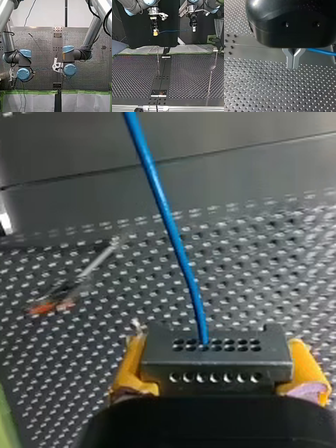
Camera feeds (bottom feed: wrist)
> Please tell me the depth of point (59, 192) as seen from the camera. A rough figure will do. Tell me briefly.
Looking through the camera, point (59, 192) is about 0.47 m away.
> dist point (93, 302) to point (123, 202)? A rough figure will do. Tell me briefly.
The actual distance between point (93, 302) and point (123, 202) is close to 0.13 m.
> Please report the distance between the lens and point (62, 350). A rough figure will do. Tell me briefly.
The distance from the camera to point (62, 350) is 0.54 m.
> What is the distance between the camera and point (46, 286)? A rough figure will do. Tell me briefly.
Point (46, 286) sits 0.51 m from the camera.
